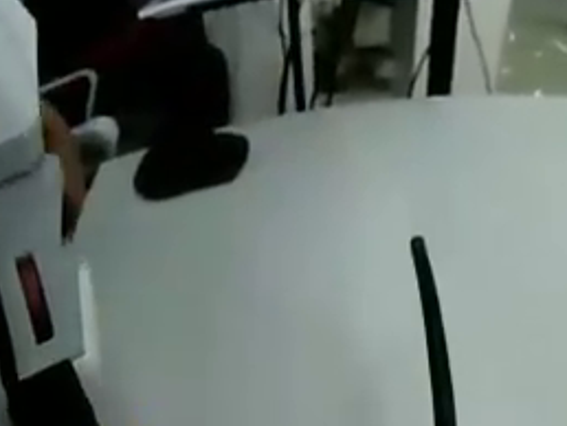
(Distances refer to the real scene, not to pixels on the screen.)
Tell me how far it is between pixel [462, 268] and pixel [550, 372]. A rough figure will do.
About 9 cm.
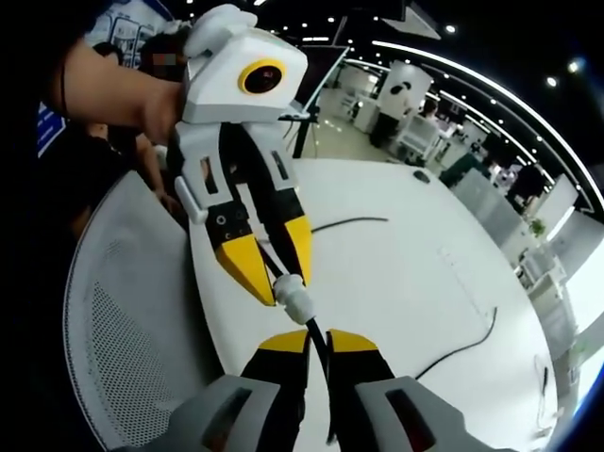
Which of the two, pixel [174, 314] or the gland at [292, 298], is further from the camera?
Pixel [174, 314] lies farther out.
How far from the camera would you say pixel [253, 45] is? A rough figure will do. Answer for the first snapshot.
Estimated at 163 cm.
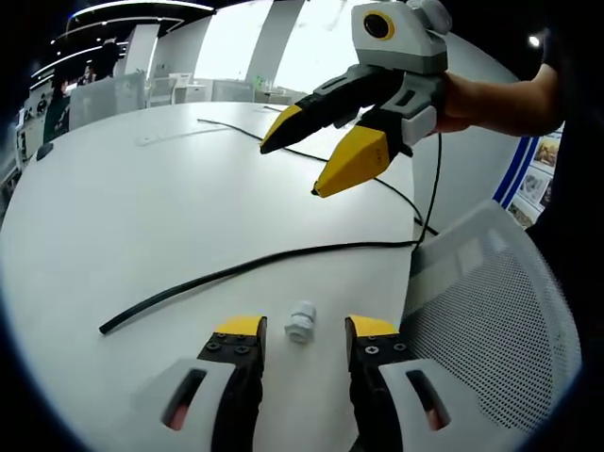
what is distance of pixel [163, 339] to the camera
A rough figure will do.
Looks like 11 cm.
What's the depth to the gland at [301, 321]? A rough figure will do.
The depth is 14 cm.
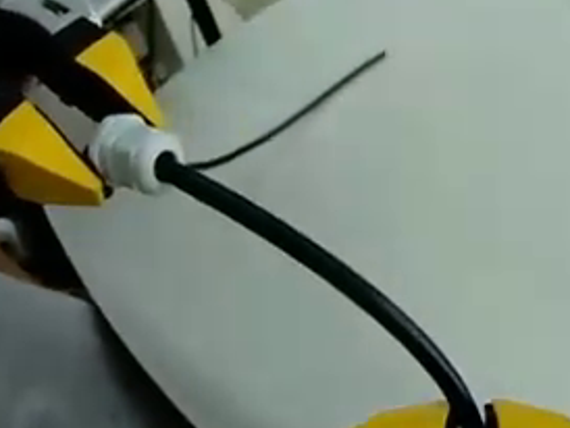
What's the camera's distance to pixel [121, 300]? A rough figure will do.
It's roughly 36 cm from the lens.
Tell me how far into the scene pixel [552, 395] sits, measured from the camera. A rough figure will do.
Looks like 18 cm.
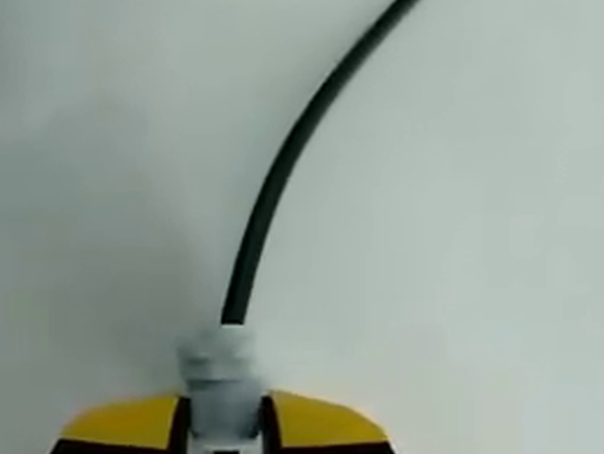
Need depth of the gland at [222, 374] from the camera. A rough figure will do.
Approximately 12 cm.
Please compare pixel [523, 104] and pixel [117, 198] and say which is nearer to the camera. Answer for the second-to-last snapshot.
Pixel [523, 104], by the look of it.
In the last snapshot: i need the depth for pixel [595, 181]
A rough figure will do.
It's about 14 cm away.
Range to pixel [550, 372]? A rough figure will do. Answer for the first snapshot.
Its depth is about 20 cm.
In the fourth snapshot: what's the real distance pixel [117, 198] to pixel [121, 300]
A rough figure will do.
~14 cm
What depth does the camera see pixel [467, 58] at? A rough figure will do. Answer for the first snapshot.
It's 162 cm away.
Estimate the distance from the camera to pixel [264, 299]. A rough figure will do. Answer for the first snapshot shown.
27 cm from the camera.
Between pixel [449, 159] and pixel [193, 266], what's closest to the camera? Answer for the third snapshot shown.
Pixel [193, 266] is nearer the lens.
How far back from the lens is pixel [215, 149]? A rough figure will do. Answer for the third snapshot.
Pixel [215, 149] sits about 39 cm away.
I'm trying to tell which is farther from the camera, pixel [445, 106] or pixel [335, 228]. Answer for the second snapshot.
I'd go with pixel [445, 106].
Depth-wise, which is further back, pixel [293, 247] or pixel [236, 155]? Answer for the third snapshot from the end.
That would be pixel [236, 155].
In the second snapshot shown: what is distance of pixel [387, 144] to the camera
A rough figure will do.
It's 321 cm away.
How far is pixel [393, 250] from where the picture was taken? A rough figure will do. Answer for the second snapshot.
Close to 45 cm.
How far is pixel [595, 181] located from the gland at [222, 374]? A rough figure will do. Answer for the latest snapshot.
Straight line: 13 cm.
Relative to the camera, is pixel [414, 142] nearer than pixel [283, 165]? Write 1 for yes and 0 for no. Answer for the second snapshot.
0
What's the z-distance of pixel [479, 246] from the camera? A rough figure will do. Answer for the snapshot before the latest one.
Estimated at 26 cm.
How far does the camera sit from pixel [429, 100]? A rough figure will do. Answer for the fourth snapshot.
It's about 37 cm away.
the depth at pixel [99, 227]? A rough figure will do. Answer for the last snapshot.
It's roughly 15 cm from the lens.
